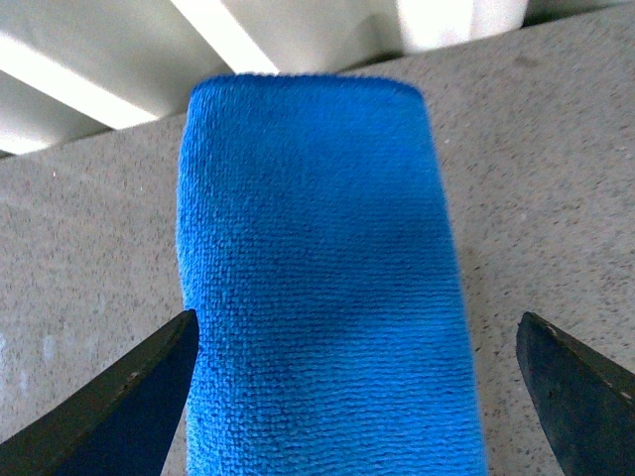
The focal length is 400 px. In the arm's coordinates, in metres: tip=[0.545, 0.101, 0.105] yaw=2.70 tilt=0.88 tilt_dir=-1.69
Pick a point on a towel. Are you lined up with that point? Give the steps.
Towel: pixel (318, 297)
Going straight down, the gripper lands at: (379, 337)
Gap right in the picture ≈ -0.018 m
Gap up in the picture ≈ 0.013 m
Picture right, in the arm's axes = (cos(yaw), sin(yaw)) = (cos(2.70), sin(2.70)) = (-0.904, 0.427)
Picture up, in the arm's axes = (-sin(yaw), cos(yaw)) = (-0.427, -0.904)
Move = gap right × picture right + gap up × picture up = -0.018 × (-0.904, 0.427) + 0.013 × (-0.427, -0.904) = (0.011, -0.019) m
Goal = tip + move = (0.545, 0.101) + (0.011, -0.019) = (0.556, 0.082) m
Distance to move = √(0.011² + (-0.019)²) = 0.022 m
Lined up (within 0.02 m)? 0.022 ≥ 0.02, so no
